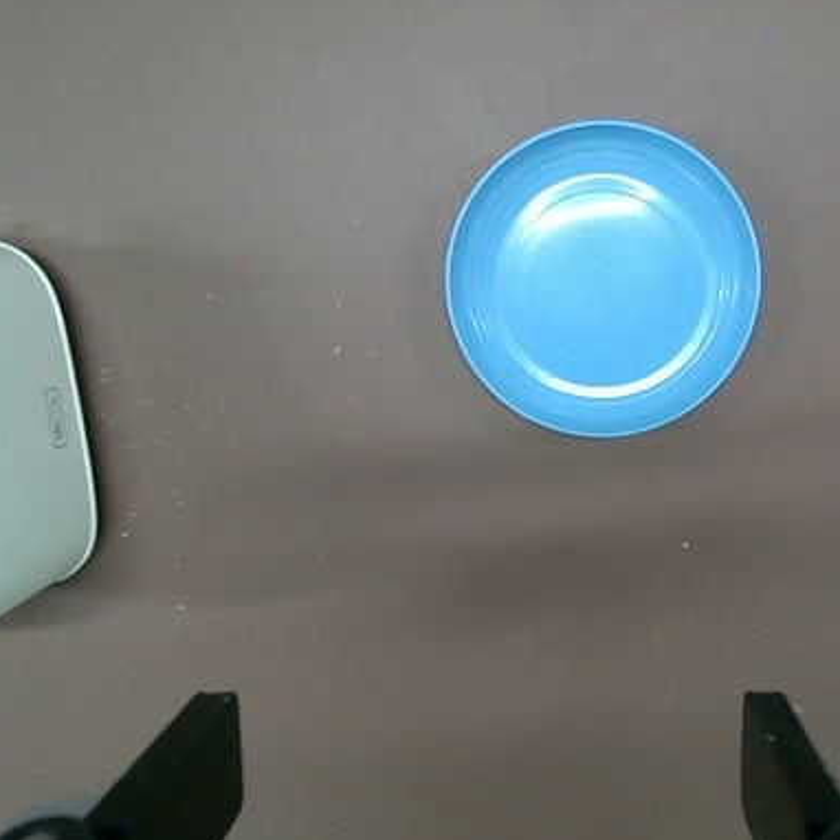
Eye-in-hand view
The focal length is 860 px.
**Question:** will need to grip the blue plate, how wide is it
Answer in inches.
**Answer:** 7.8 in

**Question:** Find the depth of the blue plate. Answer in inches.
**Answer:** 21.7 in

